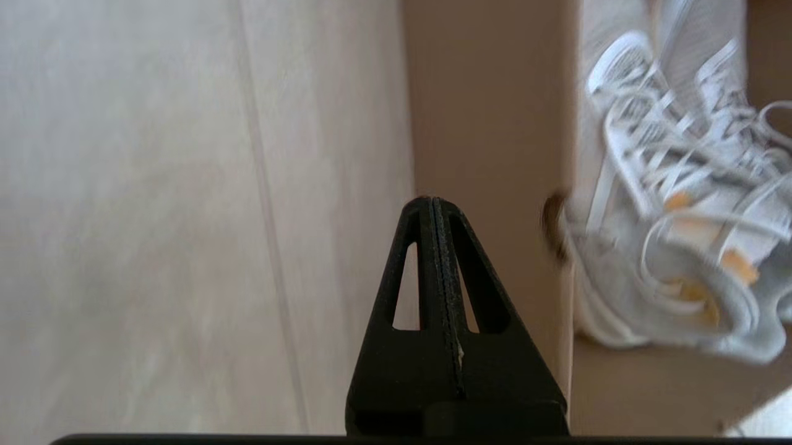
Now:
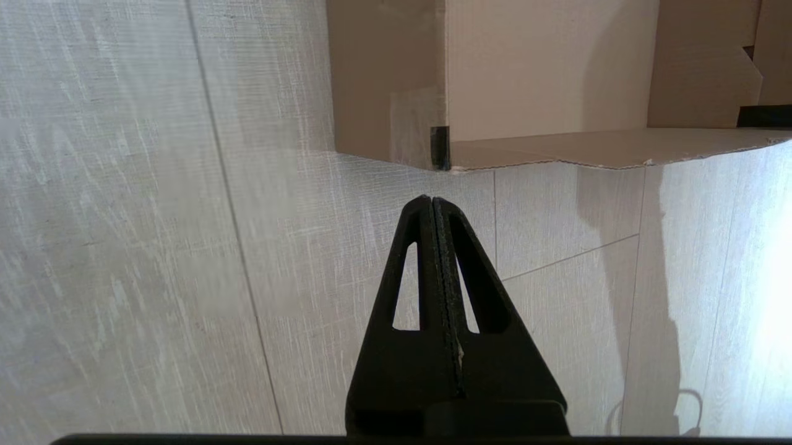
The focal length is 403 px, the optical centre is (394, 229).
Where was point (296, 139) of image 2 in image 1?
[346, 189]
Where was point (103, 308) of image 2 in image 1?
[138, 372]
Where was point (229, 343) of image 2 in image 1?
[268, 406]
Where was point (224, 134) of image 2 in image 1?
[273, 185]
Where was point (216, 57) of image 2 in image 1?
[269, 106]
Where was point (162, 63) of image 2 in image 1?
[213, 113]
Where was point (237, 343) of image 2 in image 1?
[276, 406]
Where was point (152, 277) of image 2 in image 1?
[191, 338]
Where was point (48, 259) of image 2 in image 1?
[85, 322]
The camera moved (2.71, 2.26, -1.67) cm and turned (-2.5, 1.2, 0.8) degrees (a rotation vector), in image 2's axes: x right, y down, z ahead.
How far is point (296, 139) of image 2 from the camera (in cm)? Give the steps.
In image 1: (346, 189)
Lens distortion: small
With the camera's turn undone = (346, 189) rotated by (2.5, -1.2, -0.8) degrees = (336, 172)
Disparity in x = 336 - 296 = 40 px
Pixels from centre = 336 - 394 = -58 px
Depth = (focal length × move right - pixels from centre × move ahead) / disparity = (403 × 2.71 - (-58) × (-1.67)) / 40 = (1092.13 - 96.86) / 40 = 995.27 / 40 = 24.9 cm
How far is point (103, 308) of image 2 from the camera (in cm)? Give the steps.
In image 1: (138, 372)
Lens distortion: small
With the camera's turn undone = (138, 372) rotated by (2.5, -1.2, -0.8) degrees = (132, 358)
Disparity in y = 358 - 308 = 50 px
Pixels from centre = 358 - 229 = 129 px
Depth = (focal length × move down - pixels from centre × move ahead) / disparity = (403 × 2.26 - 129 × (-1.67)) / 50 = (910.78 - (-215.43)) / 50 = 1126.21 / 50 = 22.5 cm
